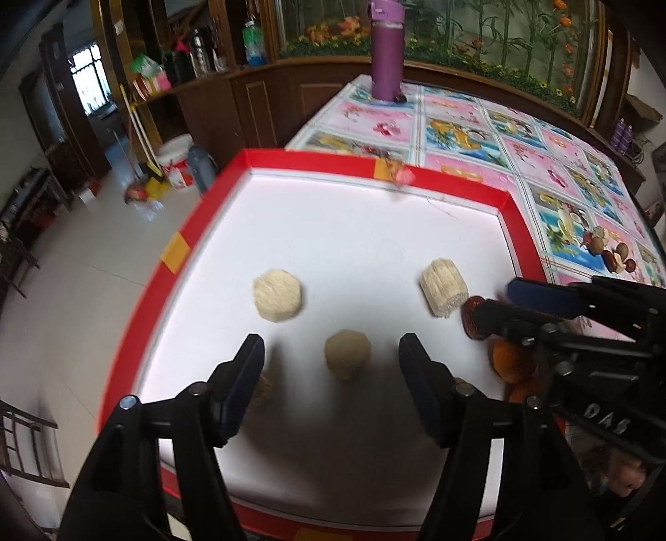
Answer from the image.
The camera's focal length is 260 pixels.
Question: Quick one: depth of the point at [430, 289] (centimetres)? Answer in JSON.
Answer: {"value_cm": 14.2}

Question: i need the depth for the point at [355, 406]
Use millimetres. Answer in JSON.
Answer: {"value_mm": 121}

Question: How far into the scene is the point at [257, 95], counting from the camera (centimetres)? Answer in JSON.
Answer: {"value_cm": 108.9}

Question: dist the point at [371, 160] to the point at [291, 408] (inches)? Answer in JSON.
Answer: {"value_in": 7.8}

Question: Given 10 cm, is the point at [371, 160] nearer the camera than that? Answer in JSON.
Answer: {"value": false}

